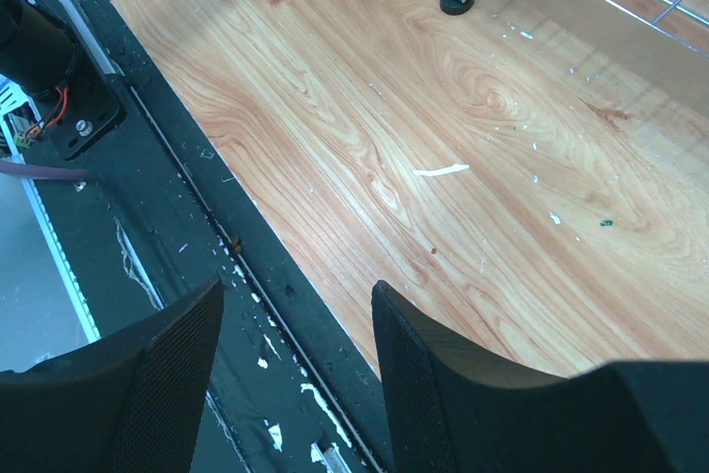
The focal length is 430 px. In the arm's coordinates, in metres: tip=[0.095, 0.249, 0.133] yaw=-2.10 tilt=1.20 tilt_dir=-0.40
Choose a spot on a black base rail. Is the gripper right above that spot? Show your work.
Black base rail: at (225, 246)
Where the gripper would land: (364, 323)
Offset right in the image ≈ -0.098 m
Offset up in the image ≈ 0.057 m
Image right, in the arm's axes = (cos(yaw), sin(yaw)) = (cos(-2.10), sin(-2.10)) = (-0.505, -0.863)
Image up, in the arm's axes = (-sin(yaw), cos(yaw)) = (0.863, -0.505)
Move = offset right * image right + offset up * image up = -0.098 * (-0.505, -0.863) + 0.057 * (0.863, -0.505) = (0.099, 0.056) m
Goal = tip + move = (0.095, 0.249) + (0.099, 0.056) = (0.194, 0.305) m
Length of the move = sqrt(0.099^2 + 0.056^2) = 0.114 m
Lined up (within 0.02 m)? 0.114 >= 0.02, so no
